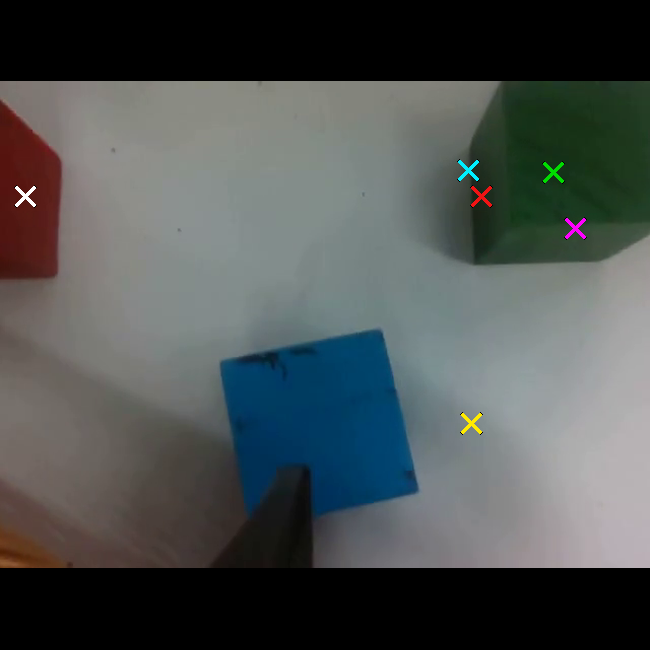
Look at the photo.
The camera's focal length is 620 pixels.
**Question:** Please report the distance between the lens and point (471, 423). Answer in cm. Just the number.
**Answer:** 22.3

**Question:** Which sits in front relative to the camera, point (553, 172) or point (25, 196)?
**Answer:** point (553, 172)

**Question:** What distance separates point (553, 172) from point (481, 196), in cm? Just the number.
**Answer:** 3.6

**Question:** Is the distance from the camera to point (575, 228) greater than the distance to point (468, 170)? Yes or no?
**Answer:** no

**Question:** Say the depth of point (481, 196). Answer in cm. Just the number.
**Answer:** 21.8

